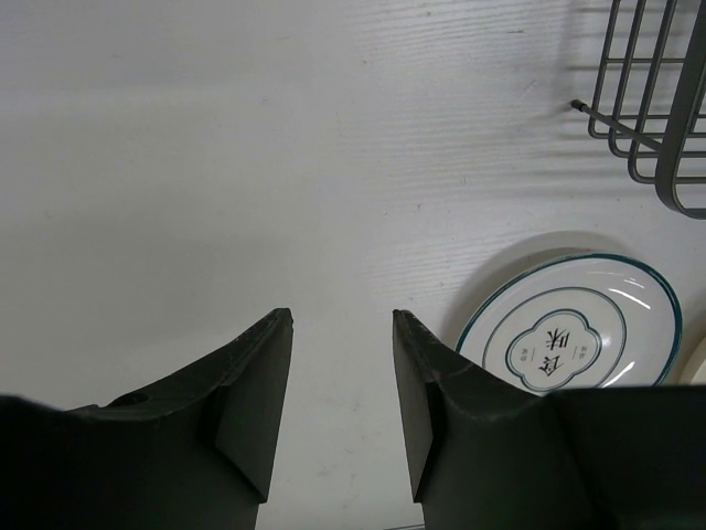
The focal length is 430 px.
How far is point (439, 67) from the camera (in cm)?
25.3
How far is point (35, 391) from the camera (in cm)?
32.4
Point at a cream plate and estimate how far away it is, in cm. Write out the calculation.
Location: (585, 320)
Endpoints: (463, 333), (680, 313)
Size in the image = √((680 − 463)² + (333 − 313)²) = 218 px
Real size ≈ 17.0 cm
Distance = focal length × real size ÷ size in the image = 430 × 17.0 ÷ 218 = 33.5 cm
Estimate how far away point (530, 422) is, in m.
0.041
